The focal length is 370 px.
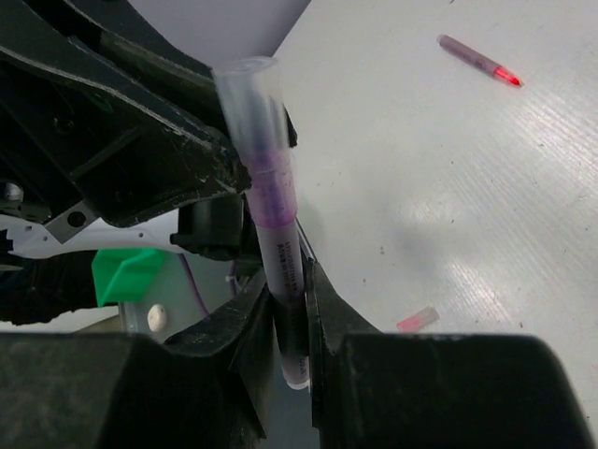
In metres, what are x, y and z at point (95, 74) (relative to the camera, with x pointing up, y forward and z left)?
(0.039, 0.096, 0.055)

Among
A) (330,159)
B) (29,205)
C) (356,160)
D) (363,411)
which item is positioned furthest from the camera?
(330,159)

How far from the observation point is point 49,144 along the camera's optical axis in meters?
0.121

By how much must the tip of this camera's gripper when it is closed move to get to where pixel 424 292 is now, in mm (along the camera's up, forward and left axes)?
(-52, 218, -124)

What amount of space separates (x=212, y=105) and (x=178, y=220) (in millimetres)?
340

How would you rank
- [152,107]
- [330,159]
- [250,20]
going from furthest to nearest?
1. [250,20]
2. [330,159]
3. [152,107]

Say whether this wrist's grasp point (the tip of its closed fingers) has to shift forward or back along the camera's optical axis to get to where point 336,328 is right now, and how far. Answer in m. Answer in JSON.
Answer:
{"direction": "back", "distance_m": 0.069}

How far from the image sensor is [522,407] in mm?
30

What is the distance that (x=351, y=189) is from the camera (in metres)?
0.451

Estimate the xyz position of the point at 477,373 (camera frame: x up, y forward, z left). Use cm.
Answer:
(-1.3, 3.2, -1.5)

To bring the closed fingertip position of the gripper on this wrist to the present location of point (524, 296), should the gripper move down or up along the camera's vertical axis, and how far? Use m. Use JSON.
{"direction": "down", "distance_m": 0.044}

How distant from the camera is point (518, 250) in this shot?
1.031 ft

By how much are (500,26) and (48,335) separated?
431mm

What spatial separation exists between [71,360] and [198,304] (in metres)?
0.643

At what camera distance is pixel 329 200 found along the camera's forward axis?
0.473 meters

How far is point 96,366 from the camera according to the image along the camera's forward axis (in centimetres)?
3.2

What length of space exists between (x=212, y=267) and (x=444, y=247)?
40.9 centimetres

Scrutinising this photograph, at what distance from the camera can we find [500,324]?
1.037ft

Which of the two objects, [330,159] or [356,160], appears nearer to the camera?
[356,160]

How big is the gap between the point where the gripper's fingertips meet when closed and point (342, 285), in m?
0.300

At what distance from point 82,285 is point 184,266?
759 mm

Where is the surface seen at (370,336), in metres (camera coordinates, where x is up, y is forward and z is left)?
(-0.011, 0.034, -0.006)

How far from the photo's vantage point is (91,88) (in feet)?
0.308

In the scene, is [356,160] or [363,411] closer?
[363,411]

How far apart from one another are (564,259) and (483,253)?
0.062 meters

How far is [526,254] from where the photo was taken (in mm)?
310

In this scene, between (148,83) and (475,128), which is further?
(475,128)
